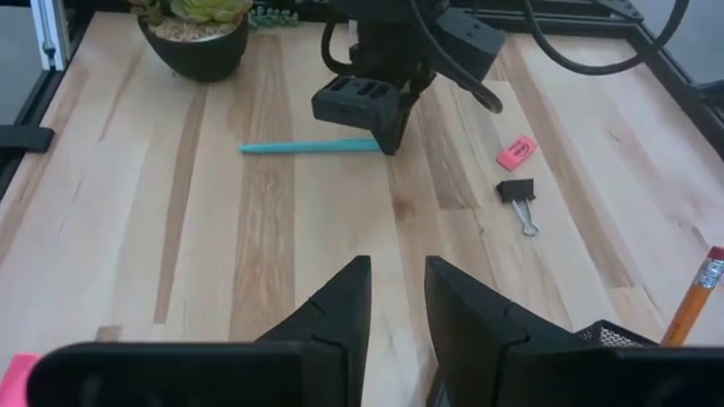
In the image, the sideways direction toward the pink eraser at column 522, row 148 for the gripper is right.
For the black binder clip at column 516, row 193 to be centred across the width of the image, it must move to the left.
